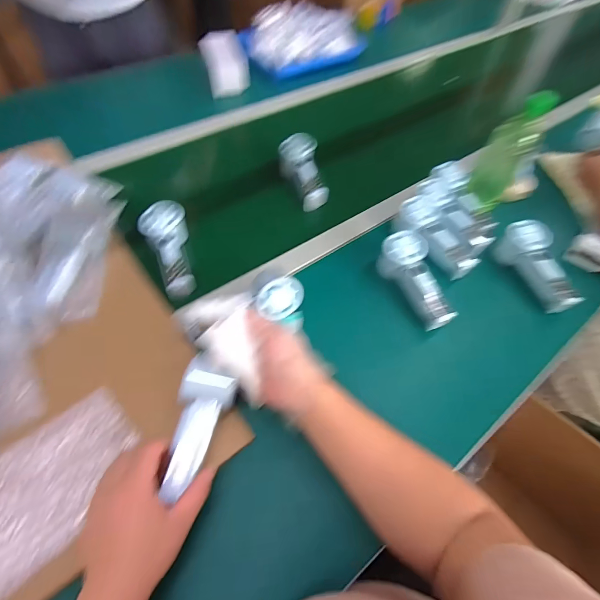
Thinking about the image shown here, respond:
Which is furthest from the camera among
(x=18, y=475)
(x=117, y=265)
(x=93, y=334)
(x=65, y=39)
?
(x=65, y=39)

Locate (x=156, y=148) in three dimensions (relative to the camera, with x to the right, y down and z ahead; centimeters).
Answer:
(-30.7, -32.6, 72.7)

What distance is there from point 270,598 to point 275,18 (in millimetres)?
1222

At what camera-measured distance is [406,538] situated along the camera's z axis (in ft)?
1.13

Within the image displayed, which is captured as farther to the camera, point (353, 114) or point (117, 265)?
point (353, 114)

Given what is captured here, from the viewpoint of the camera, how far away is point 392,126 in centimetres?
138.3

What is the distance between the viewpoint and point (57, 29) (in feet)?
3.19

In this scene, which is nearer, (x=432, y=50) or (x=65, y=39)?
(x=65, y=39)

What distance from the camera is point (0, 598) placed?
30.4 cm

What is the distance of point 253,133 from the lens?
4.768 ft

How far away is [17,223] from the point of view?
47.7 cm

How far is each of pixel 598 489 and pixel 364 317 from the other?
88.1 cm

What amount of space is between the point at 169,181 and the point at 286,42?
66.5cm

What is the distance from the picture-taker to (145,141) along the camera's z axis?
722 millimetres

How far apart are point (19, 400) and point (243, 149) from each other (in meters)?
1.32

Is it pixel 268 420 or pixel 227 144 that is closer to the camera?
pixel 268 420

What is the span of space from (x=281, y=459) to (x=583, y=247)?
62.8 centimetres

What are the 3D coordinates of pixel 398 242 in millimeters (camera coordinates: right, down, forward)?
(149, -87, 515)

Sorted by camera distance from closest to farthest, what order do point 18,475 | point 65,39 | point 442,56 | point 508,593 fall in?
point 508,593 → point 18,475 → point 65,39 → point 442,56

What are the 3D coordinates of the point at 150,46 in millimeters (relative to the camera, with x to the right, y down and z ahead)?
(-516, -873, 1167)

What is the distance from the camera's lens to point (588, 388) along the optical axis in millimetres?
723

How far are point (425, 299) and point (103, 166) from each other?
65.2cm

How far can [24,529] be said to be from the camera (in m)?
0.33
